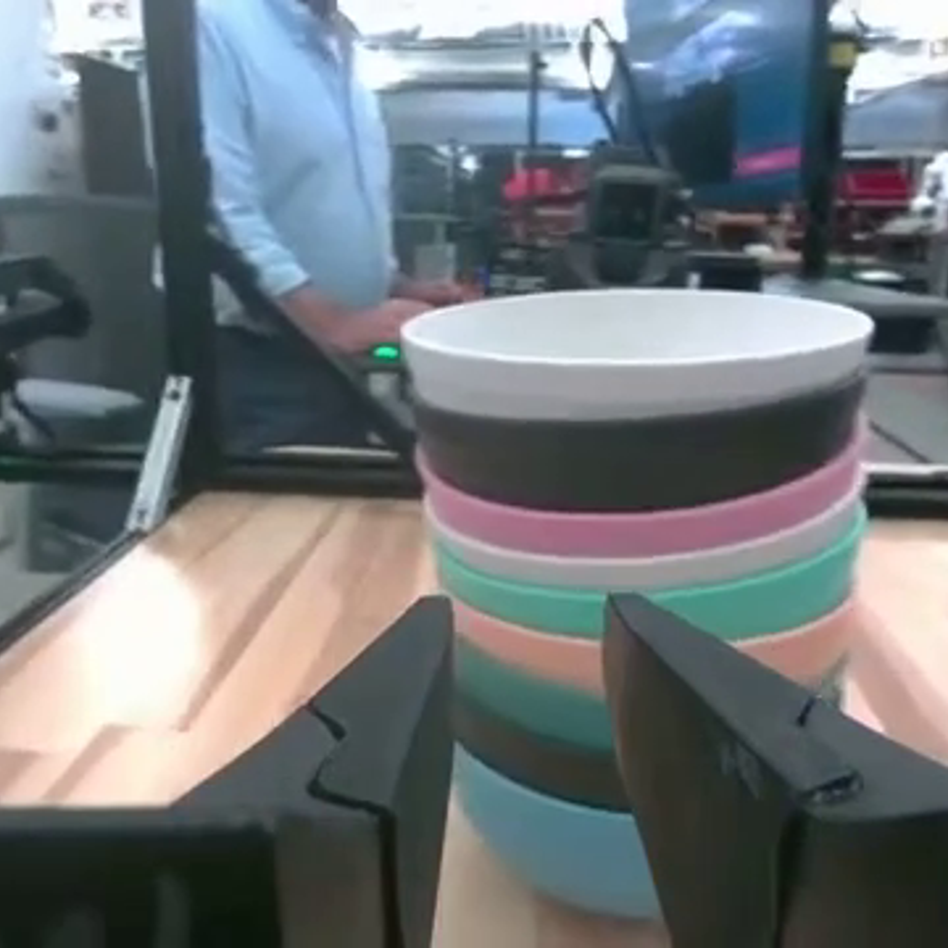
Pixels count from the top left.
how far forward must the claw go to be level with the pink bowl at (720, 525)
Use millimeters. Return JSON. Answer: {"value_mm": 118}
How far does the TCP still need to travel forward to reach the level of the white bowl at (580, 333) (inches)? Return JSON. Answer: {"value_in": 9.5}
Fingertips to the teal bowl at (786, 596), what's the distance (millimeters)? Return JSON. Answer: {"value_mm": 163}
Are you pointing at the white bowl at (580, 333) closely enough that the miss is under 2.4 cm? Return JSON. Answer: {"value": false}
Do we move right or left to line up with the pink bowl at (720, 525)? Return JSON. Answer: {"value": "right"}
